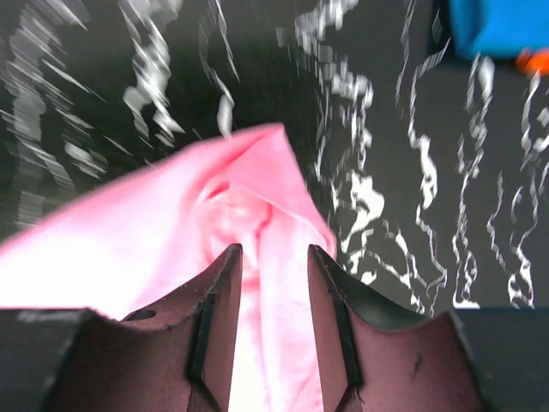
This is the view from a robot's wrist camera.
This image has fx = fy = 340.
**Question:** From the wrist camera view, how far is the pink cloth near (134, 239) from the fingertips? In centimetres, please. Number only.
**Answer:** 11

